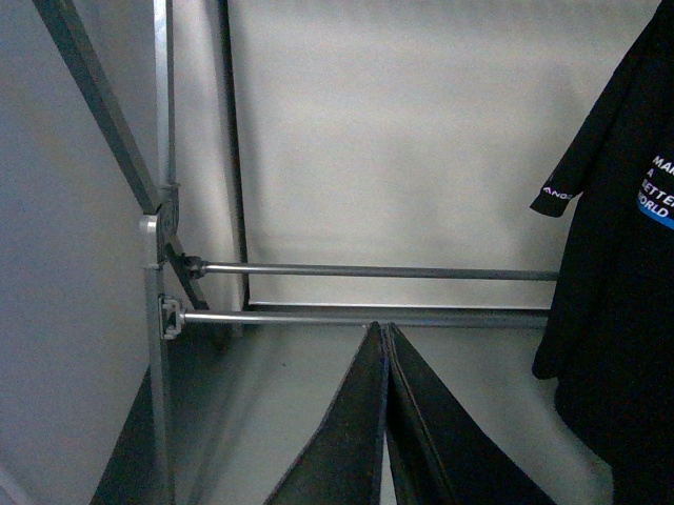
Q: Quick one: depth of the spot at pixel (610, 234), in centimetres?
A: Depth: 75.0 cm.
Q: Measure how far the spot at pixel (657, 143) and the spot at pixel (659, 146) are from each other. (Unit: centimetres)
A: Somewhere around 2.0 cm.
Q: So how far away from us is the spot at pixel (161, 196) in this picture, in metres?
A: Depth: 0.871 m.
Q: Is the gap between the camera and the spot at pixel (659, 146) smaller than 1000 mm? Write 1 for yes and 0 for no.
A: 1
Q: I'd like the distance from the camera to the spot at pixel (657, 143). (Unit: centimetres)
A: Approximately 67.3 cm.
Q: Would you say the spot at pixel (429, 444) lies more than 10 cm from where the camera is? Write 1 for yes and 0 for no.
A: 0
